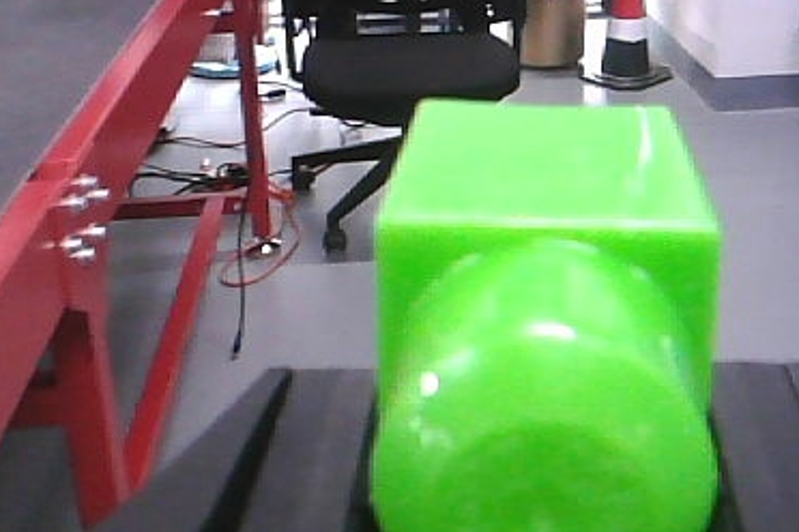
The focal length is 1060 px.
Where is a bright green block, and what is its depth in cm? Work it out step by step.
Position in the image: (550, 234)
Endpoints: (380, 397), (706, 403)
Span in the image = √((706 - 380)² + (403 - 397)²) = 326 px
True span ≈ 2.7 cm
Depth = focal length · true span / span in the image = 1060 · 2.7 / 326 = 8.8 cm
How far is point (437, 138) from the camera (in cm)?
11.5
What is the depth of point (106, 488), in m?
1.134
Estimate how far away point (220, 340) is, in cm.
206.6
